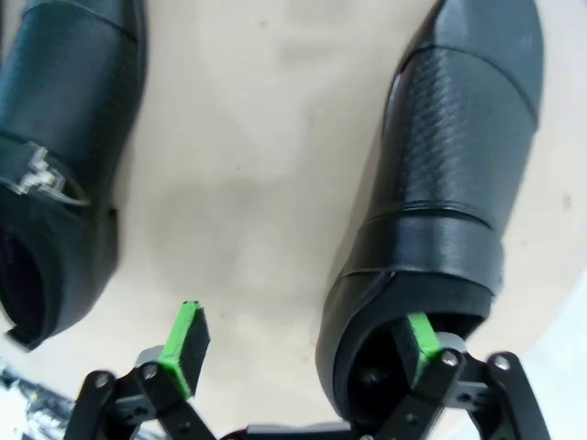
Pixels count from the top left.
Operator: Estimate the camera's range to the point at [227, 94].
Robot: 17.5 cm
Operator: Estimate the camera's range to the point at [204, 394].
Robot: 31.4 cm
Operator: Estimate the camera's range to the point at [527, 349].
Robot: 25.8 cm
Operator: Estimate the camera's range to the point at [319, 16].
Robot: 14.8 cm
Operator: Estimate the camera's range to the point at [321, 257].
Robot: 22.0 cm
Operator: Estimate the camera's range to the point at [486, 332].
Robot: 24.8 cm
